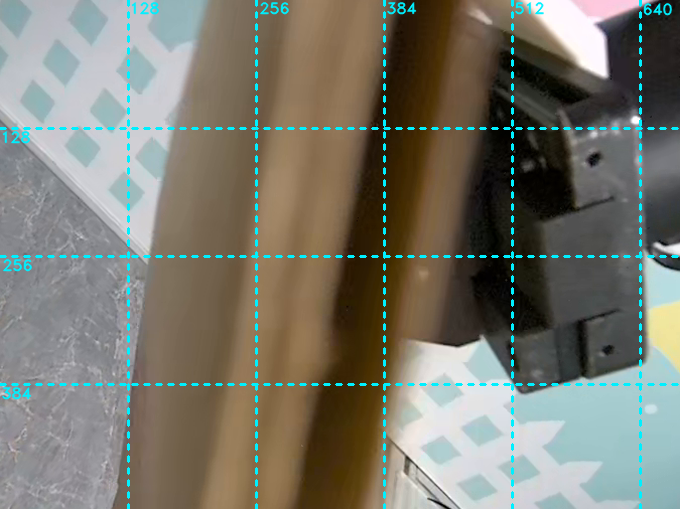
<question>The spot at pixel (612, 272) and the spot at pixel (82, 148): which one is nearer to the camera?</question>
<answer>spot at pixel (612, 272)</answer>
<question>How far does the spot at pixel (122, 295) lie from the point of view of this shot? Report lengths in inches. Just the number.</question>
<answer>22.4</answer>
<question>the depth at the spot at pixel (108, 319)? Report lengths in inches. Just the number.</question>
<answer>21.2</answer>
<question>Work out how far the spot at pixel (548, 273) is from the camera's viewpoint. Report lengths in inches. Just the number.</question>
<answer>7.0</answer>
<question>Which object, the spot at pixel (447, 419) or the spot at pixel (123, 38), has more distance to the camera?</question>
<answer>spot at pixel (447, 419)</answer>
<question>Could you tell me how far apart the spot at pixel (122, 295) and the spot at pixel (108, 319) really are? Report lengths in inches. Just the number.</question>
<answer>1.4</answer>
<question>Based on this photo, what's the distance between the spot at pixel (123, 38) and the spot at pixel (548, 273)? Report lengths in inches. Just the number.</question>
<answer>21.0</answer>
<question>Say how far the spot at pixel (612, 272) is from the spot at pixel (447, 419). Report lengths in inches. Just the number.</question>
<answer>23.1</answer>
